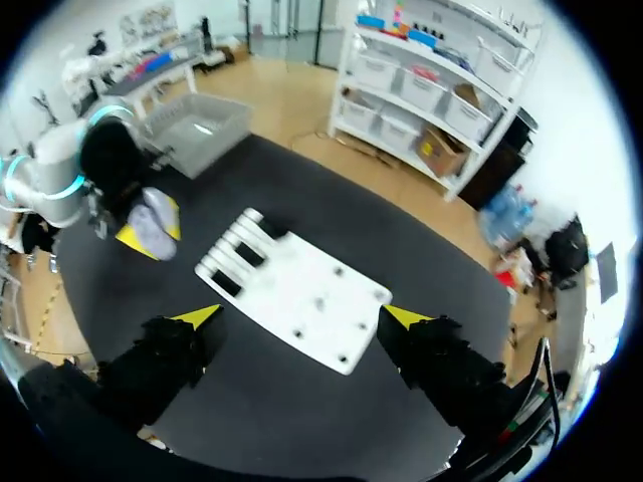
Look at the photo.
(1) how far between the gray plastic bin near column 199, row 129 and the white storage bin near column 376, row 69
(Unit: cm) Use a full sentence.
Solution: In the real scene, the gray plastic bin near column 199, row 129 and the white storage bin near column 376, row 69 are separated by 115.2 cm, point to point.
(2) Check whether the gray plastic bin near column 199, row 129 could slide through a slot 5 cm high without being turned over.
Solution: No.
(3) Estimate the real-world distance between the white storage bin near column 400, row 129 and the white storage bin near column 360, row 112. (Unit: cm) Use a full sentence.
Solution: A straight line from the white storage bin near column 400, row 129 to the white storage bin near column 360, row 112 would be 32.7 cm long.
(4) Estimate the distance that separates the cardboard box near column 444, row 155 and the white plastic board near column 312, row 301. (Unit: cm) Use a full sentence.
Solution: The distance of the cardboard box near column 444, row 155 from the white plastic board near column 312, row 301 is about 145.0 cm.
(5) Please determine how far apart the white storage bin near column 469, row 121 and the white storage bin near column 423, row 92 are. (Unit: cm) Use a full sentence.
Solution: Measured in 3D, the distance from the white storage bin near column 469, row 121 to the white storage bin near column 423, row 92 is 33.9 cm.
